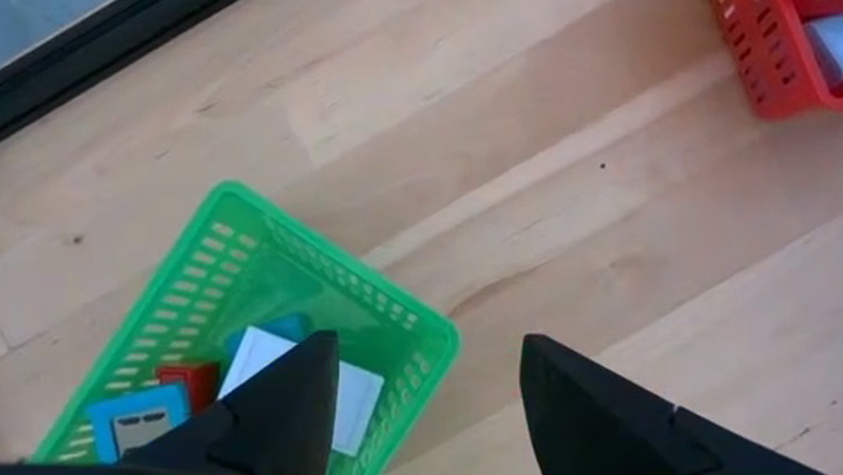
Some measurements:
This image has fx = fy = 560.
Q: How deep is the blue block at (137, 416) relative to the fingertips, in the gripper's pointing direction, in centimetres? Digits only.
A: 9
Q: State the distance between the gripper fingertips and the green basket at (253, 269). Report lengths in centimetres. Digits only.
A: 17
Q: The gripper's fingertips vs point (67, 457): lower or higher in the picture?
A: higher
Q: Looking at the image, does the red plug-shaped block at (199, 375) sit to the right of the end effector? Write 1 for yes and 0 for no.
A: 0
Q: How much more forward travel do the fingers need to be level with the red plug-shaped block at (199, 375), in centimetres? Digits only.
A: 11
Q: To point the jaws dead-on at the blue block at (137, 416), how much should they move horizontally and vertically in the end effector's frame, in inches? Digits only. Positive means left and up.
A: 4, -3
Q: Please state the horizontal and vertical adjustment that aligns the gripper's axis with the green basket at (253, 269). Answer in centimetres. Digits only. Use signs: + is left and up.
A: 7, -4
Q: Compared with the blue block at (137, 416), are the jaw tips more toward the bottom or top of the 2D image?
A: top
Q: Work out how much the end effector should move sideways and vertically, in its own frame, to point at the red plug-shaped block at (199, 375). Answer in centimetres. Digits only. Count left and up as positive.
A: 9, -7
